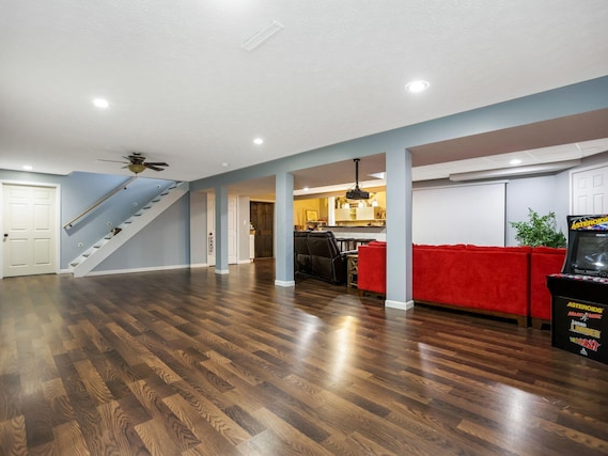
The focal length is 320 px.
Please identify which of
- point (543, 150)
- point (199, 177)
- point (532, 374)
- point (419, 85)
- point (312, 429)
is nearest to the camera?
point (312, 429)

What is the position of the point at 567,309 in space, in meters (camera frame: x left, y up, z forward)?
(-2.36, -0.73, 2.78)

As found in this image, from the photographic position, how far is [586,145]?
5.12 metres

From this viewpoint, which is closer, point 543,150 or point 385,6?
point 385,6

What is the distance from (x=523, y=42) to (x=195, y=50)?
2.47m

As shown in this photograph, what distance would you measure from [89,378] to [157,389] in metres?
0.61

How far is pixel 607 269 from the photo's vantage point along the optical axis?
8.66 feet

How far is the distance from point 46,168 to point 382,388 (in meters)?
8.35

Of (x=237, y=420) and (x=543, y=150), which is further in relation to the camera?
(x=543, y=150)

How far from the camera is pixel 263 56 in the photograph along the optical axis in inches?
99.6

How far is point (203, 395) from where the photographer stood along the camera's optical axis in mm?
2127

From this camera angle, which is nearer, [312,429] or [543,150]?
[312,429]

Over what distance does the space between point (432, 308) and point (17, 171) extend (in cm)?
934

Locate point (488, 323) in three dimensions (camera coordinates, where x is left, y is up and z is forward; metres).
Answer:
(-2.18, -1.12, 3.68)

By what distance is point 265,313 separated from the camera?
13.7ft

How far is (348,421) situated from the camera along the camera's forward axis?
181 cm

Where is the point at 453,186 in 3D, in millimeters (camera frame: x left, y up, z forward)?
(-4130, 1148, 8616)

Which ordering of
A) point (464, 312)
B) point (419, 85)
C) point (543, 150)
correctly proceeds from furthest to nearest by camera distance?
1. point (543, 150)
2. point (464, 312)
3. point (419, 85)

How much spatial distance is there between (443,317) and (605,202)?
423 centimetres

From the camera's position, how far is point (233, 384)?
7.45ft

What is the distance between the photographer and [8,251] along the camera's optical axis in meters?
7.41

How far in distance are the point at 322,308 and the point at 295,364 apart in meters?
1.89

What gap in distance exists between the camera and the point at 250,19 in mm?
2087
